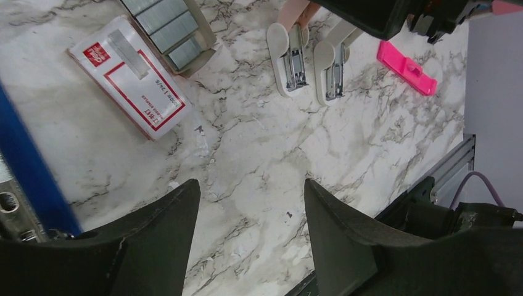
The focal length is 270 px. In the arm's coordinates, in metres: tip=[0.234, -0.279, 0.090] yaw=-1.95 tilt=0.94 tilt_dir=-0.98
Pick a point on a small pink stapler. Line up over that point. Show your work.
Small pink stapler: at (398, 63)
Going straight down, the gripper lands at: (193, 164)
Gap right in the picture ~ 0.292 m
Gap up in the picture ~ 0.107 m
Picture right, in the arm's axes = (cos(yaw), sin(yaw)) = (cos(-1.95), sin(-1.95)) = (-0.370, -0.929)
Picture up, in the arm's axes = (-sin(yaw), cos(yaw)) = (0.929, -0.370)
Move = gap right * picture right + gap up * picture up = 0.292 * (-0.370, -0.929) + 0.107 * (0.929, -0.370) = (-0.009, -0.311) m
New position = tip + move = (0.234, -0.279) + (-0.009, -0.311) = (0.225, -0.590) m
Length of the move = sqrt((-0.009)**2 + (-0.311)**2) = 0.311 m
Lined up before moving (within 0.02 m)? 0.311 >= 0.02, so no
